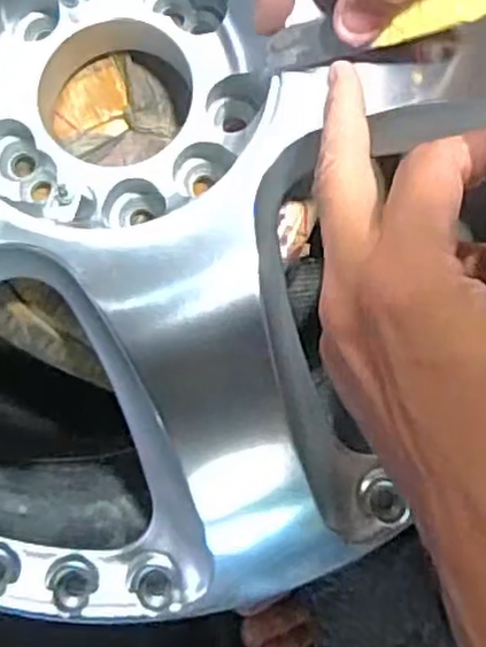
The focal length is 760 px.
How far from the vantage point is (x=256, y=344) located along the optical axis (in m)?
0.361

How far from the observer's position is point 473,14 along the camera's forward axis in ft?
0.873

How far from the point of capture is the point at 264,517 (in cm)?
38.5

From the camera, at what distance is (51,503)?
1.313ft

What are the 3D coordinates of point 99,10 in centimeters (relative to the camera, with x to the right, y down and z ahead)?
(-6.9, -15.0, 33.9)

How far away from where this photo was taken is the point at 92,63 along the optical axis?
382mm

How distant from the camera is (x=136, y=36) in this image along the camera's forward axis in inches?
14.62

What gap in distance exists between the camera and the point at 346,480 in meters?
0.333

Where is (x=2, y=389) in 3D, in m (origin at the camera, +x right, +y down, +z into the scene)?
(-0.167, 0.041, 0.534)

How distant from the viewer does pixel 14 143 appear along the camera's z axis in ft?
1.192

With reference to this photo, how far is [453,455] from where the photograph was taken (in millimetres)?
208

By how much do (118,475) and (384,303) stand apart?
0.242 meters

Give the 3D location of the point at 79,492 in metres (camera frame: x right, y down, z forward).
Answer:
(-0.084, 0.081, 0.404)
